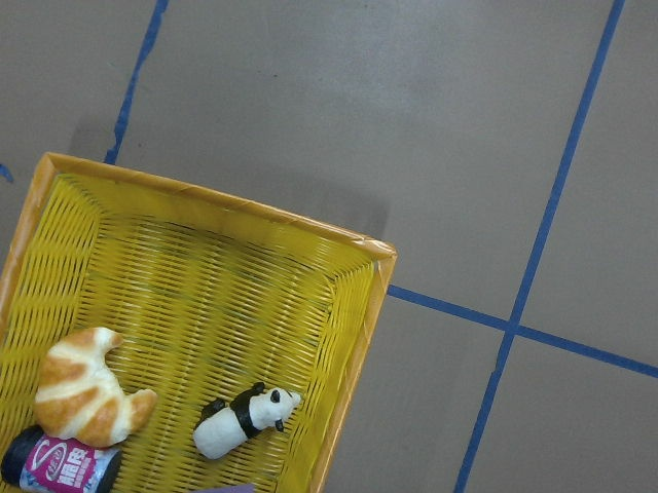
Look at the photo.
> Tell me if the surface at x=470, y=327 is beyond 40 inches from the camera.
no
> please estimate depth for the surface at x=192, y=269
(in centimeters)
42.3
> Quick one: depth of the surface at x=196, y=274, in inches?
16.7
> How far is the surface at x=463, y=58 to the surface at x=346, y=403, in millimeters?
328
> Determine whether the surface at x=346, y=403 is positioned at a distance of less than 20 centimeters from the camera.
no
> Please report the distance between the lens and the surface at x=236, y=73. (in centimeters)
43.2
